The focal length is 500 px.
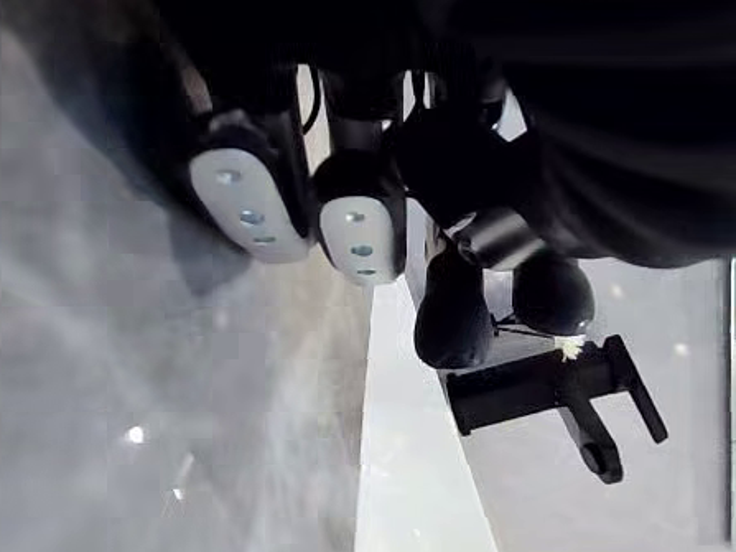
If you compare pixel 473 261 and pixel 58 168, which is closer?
pixel 58 168

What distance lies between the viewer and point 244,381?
0.111m

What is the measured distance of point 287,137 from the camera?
0.095m

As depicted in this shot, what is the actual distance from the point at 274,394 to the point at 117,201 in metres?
0.059

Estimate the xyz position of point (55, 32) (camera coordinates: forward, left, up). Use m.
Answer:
(0.074, 0.041, 0.032)

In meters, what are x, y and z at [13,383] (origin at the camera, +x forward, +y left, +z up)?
(0.047, 0.030, -0.009)

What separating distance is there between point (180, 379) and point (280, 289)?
0.061 metres

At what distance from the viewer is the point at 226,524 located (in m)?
0.076

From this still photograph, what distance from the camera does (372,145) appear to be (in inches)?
3.98

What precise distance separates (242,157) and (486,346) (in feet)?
0.225

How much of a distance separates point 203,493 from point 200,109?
0.069m

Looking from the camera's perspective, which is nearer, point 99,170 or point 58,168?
point 58,168

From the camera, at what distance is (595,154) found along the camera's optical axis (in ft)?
0.197

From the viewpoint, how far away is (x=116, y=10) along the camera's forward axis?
88 millimetres

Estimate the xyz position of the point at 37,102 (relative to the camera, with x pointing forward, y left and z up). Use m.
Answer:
(0.070, 0.041, 0.022)

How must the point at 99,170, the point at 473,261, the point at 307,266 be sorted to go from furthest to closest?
the point at 307,266, the point at 473,261, the point at 99,170

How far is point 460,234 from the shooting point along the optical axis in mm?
99

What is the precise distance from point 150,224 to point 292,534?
0.205 feet

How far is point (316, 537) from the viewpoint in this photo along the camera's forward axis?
0.106m

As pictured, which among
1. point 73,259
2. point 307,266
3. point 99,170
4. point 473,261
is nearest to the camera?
point 73,259

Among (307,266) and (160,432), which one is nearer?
(160,432)

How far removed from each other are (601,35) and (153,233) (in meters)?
0.074

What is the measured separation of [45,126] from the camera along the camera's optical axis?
7.0cm
